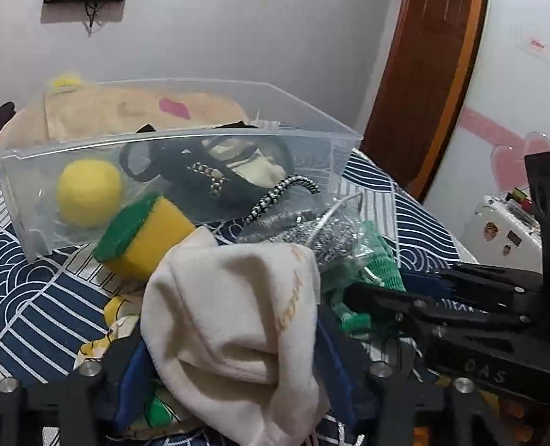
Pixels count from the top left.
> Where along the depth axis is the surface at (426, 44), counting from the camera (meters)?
1.678
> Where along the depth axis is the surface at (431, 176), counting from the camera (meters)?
1.308
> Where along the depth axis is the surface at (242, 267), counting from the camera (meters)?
0.091
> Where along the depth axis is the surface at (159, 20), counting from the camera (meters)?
1.165
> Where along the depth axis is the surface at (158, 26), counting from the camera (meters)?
1.184
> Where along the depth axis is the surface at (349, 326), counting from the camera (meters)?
0.159
